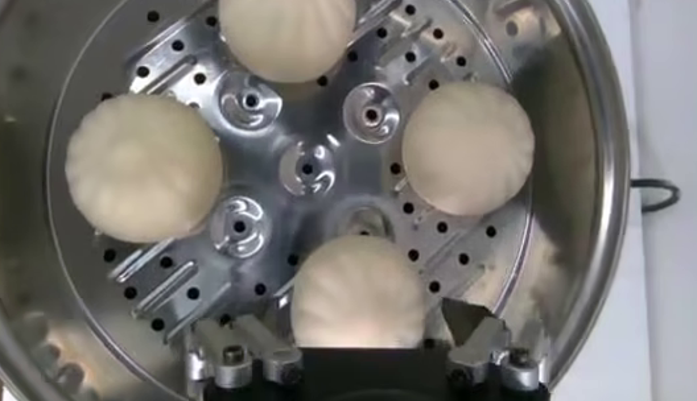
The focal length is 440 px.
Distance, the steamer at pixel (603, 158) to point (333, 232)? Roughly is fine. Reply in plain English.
Roughly 14 centimetres.
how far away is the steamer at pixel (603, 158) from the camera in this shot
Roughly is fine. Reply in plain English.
Roughly 20 centimetres from the viewpoint.
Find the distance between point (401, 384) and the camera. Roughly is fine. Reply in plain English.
Around 14 centimetres.
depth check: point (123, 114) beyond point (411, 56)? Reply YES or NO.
NO
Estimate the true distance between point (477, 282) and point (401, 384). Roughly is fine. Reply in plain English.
About 14 centimetres apart.
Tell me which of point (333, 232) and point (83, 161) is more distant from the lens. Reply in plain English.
That's point (333, 232).
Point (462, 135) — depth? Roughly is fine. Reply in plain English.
It's 23 centimetres away.
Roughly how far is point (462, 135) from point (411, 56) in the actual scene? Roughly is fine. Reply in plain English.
Around 8 centimetres.
